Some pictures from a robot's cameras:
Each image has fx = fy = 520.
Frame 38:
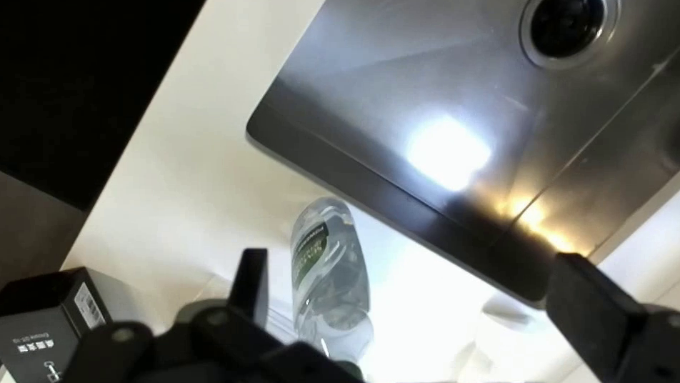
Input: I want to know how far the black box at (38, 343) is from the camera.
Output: 484 millimeters
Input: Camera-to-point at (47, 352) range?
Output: 490 millimeters
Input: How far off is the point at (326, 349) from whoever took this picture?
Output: 363 millimeters
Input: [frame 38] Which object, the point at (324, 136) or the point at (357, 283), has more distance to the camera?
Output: the point at (324, 136)
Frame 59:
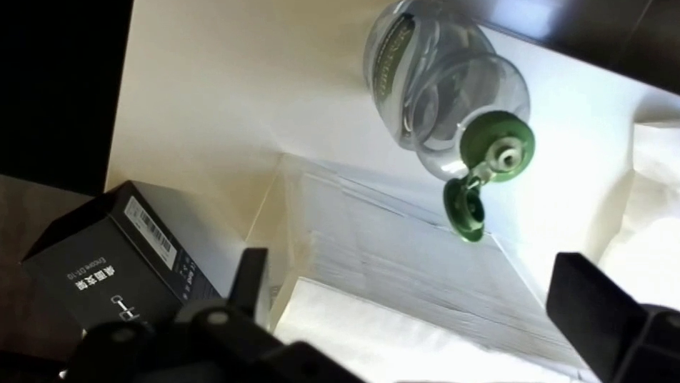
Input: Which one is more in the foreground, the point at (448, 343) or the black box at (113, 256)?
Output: the point at (448, 343)
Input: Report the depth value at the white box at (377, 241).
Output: 393 millimeters
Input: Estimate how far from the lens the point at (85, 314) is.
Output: 419 millimeters
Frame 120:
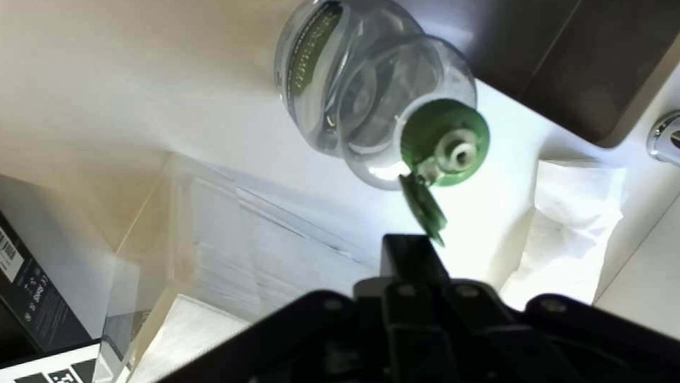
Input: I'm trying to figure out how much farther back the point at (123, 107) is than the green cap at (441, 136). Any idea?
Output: 176 millimeters
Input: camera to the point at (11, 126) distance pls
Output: 340 millimeters
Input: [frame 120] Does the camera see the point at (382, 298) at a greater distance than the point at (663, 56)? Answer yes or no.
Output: no
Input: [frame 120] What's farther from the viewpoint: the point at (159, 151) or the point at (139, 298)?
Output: the point at (159, 151)
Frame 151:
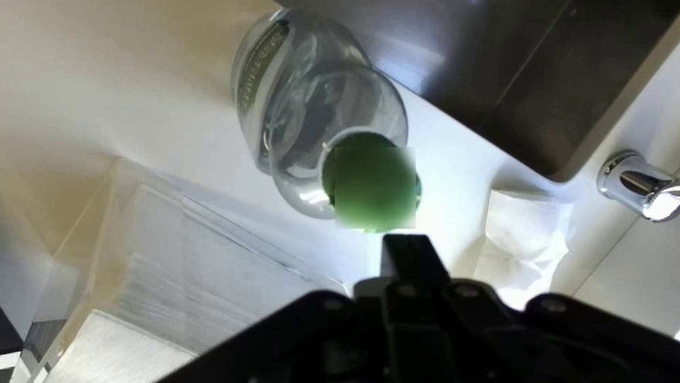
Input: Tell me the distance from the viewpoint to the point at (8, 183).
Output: 350 millimeters
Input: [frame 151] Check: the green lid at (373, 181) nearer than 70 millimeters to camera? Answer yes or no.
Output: no
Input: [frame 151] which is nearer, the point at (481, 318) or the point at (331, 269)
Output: the point at (481, 318)
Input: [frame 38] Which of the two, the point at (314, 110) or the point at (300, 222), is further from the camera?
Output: the point at (314, 110)
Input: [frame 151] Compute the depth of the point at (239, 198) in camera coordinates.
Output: 402 millimeters
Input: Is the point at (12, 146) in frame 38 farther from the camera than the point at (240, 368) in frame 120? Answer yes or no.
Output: yes
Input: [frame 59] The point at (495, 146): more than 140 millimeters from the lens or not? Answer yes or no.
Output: yes
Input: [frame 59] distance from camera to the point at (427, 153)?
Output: 269 millimeters
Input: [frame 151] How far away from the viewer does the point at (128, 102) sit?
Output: 353 millimeters
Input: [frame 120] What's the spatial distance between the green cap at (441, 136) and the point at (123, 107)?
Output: 256 millimeters
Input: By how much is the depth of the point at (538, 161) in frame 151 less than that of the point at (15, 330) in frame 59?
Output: 952 millimeters
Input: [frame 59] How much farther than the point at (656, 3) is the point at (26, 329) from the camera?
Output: 908 millimeters
